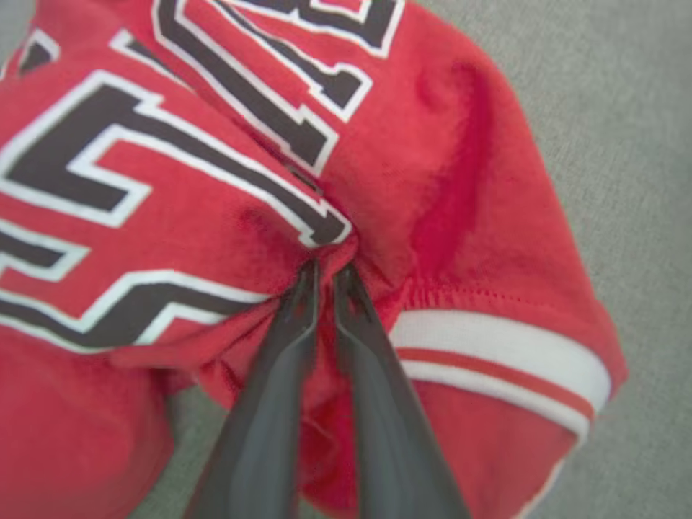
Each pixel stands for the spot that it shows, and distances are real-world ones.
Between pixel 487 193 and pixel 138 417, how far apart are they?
0.11 m

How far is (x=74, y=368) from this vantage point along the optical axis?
0.08 m

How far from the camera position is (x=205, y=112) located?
2.96 inches

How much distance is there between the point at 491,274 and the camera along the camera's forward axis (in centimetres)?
9.9

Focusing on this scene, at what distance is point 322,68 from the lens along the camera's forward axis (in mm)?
88

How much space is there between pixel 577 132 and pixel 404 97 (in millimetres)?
124

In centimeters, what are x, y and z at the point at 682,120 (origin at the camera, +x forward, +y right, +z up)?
(19.0, 17.6, 7.3)

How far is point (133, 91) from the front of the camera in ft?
0.22

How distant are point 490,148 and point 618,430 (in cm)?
11.6

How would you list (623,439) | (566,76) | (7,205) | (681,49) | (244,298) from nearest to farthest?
(7,205), (244,298), (623,439), (566,76), (681,49)

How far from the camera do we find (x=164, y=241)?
7.1 centimetres

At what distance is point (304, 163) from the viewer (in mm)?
88

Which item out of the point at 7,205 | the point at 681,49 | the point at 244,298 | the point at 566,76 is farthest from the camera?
the point at 681,49

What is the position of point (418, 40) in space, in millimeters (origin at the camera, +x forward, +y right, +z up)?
(98, 20, 62)

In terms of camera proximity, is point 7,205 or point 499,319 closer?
point 7,205

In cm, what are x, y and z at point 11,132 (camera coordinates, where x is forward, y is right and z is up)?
(5.7, -6.2, 2.4)

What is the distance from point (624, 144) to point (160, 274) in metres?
0.21

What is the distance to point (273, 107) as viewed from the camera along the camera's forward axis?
8.3 centimetres

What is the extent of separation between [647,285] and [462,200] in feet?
0.37

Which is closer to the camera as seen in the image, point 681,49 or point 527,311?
point 527,311

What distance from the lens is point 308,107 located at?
0.08 m

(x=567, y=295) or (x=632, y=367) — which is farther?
(x=632, y=367)

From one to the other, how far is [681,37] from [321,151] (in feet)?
0.89
